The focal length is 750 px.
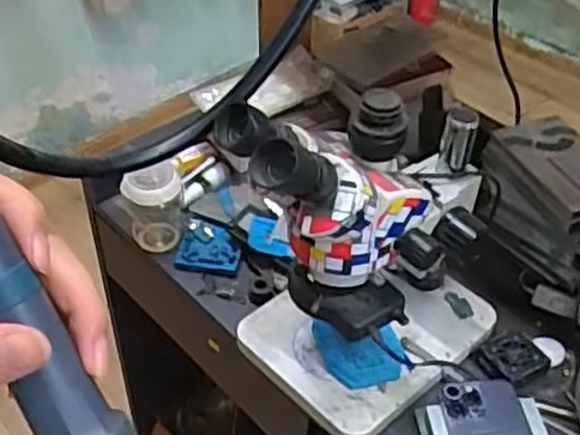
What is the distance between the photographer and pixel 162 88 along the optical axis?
230.5cm

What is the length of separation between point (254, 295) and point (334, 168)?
0.344 m

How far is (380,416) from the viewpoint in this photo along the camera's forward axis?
0.775 m

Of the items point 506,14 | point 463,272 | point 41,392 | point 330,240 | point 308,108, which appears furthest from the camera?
point 506,14

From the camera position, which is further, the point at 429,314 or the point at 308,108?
the point at 308,108

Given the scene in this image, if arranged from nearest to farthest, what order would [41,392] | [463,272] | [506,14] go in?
[41,392], [463,272], [506,14]

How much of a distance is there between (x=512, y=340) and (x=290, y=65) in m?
0.492

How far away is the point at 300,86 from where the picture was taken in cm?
103.7

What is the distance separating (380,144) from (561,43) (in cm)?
192.0

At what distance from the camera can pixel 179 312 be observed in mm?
960

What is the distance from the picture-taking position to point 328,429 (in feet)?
2.520

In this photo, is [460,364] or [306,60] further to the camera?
[306,60]

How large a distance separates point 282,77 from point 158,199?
288 millimetres

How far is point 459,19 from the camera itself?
2535mm

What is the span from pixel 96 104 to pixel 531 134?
1.574m

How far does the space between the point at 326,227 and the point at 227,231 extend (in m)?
0.376

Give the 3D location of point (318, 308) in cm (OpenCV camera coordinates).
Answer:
(2.7, 8.9, 73.3)

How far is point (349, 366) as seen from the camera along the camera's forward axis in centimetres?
80.4

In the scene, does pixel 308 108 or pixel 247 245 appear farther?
pixel 308 108

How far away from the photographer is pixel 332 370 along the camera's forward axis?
804mm

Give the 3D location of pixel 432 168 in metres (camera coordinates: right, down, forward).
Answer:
(0.146, -0.050, 0.789)

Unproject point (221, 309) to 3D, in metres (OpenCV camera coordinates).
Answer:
(-0.084, 0.113, 0.909)

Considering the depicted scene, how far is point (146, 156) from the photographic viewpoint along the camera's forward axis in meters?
0.598
